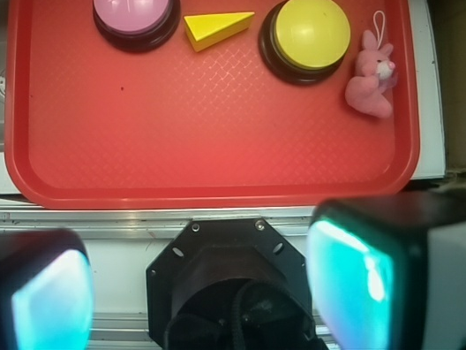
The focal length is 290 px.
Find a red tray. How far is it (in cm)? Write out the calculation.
Location: (199, 195)
Edge pixels: (7, 67), (413, 67)
Size in the image = 413 - 7 = 406 px
Actual size ~ 40.6 cm
Distance = focal length * actual size / size in the image = 290 * 40.6 / 406 = 29.0 cm
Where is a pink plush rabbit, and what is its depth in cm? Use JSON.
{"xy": [371, 76], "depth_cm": 27.3}
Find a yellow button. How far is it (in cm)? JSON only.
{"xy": [312, 34], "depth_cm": 26.1}
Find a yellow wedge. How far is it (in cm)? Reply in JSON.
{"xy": [216, 28], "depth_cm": 26.6}
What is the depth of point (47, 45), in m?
0.29
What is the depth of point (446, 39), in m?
0.29
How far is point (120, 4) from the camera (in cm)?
25.9
